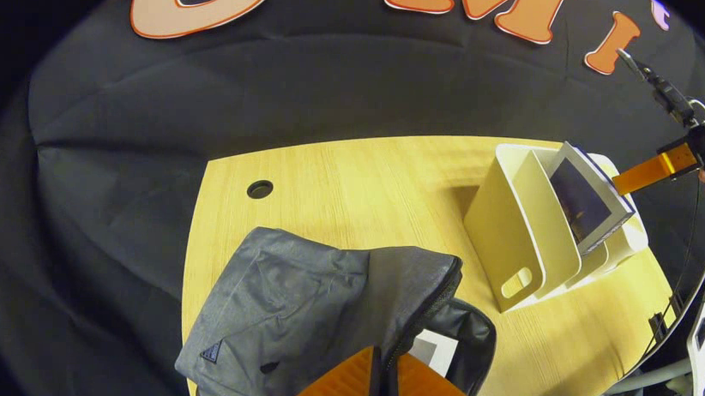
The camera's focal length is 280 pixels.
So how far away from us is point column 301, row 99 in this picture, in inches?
Approximately 21.4 inches.
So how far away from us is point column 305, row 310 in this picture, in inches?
Approximately 14.3 inches.
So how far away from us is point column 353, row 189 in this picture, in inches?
Approximately 22.3 inches.
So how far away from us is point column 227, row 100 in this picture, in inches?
Approximately 20.0 inches.
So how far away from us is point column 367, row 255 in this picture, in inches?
Approximately 16.8 inches.
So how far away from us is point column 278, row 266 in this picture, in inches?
Approximately 16.1 inches.
